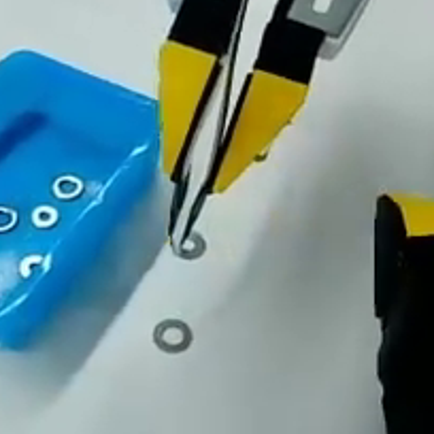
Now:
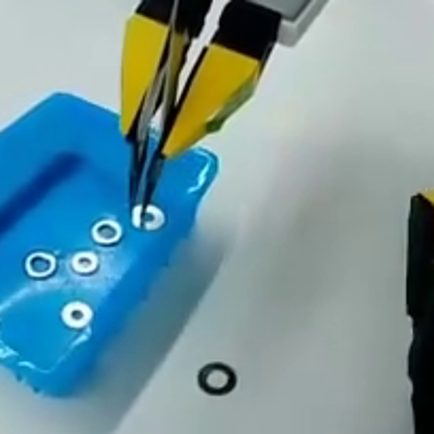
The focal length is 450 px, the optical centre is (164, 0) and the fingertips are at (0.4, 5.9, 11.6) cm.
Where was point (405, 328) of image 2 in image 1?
[373, 326]
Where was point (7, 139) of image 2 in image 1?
out of view
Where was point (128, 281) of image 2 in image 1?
[86, 235]
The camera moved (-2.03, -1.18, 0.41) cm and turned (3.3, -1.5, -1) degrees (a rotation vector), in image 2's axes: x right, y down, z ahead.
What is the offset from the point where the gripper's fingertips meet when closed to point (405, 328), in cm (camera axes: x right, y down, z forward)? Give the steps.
Same point in image 1: (373, 326)
Lens distortion: too large to triangulate
Depth ≈ 18.1 cm
Right of the camera ≈ 14.0 cm
Down from the camera ≈ 19.1 cm
From the fingertips = (right, down, depth) − fingertips = (14.0, 19.1, 18.1) − (0.4, 5.9, 11.6) = (13.6, 13.2, 6.5) cm
If I closed now, would that point be between the fingertips? no
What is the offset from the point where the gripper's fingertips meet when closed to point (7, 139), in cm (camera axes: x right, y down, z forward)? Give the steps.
Same point in image 1: out of view, so can't triangulate
Depth ≈ 25.4 cm
Right of the camera ≈ -9.6 cm
Down from the camera ≈ 8.5 cm
From the fingertips = (right, down, depth) − fingertips = (-9.6, 8.5, 25.4) − (0.4, 5.9, 11.6) = (-10.0, 2.6, 13.8) cm
If I closed now, would that point be between the fingertips? no
